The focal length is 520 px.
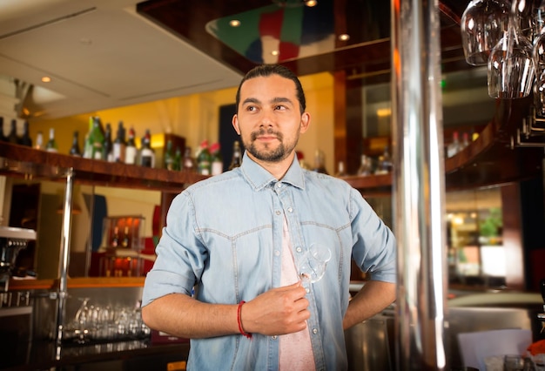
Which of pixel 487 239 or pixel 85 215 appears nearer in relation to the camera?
pixel 85 215

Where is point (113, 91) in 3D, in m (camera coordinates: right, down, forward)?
(-1.24, -0.73, 4.02)

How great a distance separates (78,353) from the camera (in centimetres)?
221

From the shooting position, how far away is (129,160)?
3742 mm

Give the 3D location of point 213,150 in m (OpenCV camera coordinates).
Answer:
(-0.45, -0.27, 4.00)

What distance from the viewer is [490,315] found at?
9.15 feet

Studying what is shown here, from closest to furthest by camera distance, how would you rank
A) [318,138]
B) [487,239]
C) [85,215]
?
[85,215], [487,239], [318,138]

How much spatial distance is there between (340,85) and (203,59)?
188 centimetres

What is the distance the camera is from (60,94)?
14.2 ft

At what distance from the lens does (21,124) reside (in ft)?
16.1

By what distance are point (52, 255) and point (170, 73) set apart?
4.73 feet

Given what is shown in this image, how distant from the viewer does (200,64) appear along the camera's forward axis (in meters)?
3.38

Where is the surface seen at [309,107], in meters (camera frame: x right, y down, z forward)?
(0.39, -0.82, 5.44)

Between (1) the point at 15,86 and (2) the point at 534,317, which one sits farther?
(1) the point at 15,86

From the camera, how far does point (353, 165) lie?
4754 mm

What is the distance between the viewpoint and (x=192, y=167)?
409 cm

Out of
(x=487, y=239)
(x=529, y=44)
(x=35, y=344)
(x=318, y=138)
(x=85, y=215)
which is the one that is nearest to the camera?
(x=529, y=44)

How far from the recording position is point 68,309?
8.40ft

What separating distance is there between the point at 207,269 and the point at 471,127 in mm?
3864

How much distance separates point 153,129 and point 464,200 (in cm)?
397

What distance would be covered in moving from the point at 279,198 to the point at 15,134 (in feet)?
14.7

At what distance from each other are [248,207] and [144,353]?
151 centimetres

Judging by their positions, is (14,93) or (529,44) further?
(14,93)
